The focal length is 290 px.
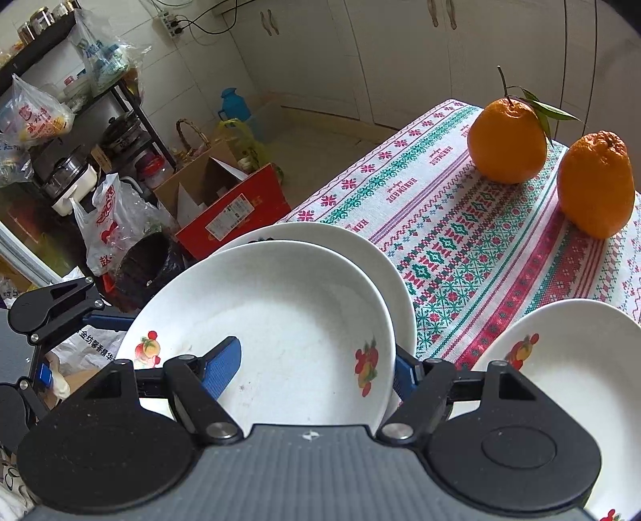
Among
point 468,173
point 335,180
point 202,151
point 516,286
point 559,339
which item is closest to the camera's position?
point 559,339

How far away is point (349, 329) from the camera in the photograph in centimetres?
14.6

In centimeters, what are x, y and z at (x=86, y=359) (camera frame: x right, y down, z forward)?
(-60.6, 22.9, 61.8)

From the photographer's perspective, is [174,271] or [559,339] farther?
[174,271]

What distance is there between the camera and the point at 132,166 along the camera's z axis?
4.011 ft

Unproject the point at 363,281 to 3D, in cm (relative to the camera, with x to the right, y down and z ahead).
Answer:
(2.5, 0.3, 14.2)

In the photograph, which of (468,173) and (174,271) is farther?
(174,271)

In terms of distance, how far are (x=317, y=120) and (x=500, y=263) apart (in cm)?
144.0

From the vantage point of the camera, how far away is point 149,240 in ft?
2.862

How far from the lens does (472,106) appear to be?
0.316 metres

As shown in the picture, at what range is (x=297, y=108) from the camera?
1.431 m

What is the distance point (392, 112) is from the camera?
1042 mm

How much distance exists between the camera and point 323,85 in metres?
1.171

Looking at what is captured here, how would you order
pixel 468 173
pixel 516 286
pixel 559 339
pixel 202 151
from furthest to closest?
pixel 202 151 > pixel 468 173 > pixel 516 286 > pixel 559 339

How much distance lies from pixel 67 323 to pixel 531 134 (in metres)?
0.395

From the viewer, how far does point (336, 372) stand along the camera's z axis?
0.143m

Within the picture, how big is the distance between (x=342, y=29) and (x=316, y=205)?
3.354ft

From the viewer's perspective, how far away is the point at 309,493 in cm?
4.0

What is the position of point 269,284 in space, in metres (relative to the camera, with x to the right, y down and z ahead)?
(-0.025, 0.006, 0.177)

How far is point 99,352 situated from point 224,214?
20.40 inches

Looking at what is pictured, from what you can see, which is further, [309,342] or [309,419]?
[309,342]

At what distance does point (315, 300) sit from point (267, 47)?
1.543m

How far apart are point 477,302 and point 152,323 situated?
0.720 ft
